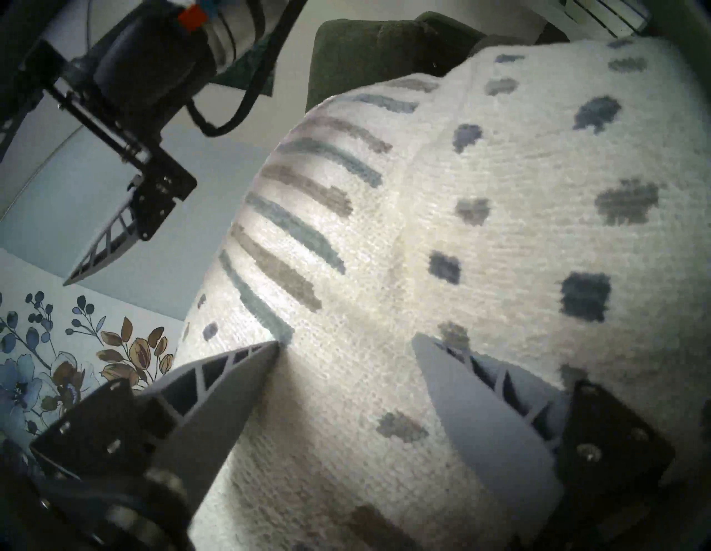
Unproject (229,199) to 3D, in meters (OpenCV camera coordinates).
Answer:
(-0.644, -0.397, 1.346)

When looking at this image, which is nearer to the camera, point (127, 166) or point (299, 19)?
point (299, 19)

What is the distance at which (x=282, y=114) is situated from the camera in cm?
145.2

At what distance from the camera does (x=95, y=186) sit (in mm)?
1137

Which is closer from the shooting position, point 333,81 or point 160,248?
point 333,81

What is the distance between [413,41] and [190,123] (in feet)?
5.682

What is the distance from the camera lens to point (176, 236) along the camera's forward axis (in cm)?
114.2

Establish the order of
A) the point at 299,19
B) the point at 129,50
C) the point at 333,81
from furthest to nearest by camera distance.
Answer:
the point at 299,19 → the point at 333,81 → the point at 129,50

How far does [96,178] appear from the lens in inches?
45.57

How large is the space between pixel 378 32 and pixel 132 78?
1.480 ft

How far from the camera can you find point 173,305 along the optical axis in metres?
0.987

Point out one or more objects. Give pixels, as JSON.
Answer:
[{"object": "fabric", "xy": [500, 192]}]

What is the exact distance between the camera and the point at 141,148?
5.16 inches

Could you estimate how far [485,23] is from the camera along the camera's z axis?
980mm

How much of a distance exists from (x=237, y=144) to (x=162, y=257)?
2.963 ft

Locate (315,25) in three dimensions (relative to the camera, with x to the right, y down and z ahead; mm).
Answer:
(-180, -1171, 1072)

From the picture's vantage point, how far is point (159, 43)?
0.251 ft

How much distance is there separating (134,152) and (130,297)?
1113 mm
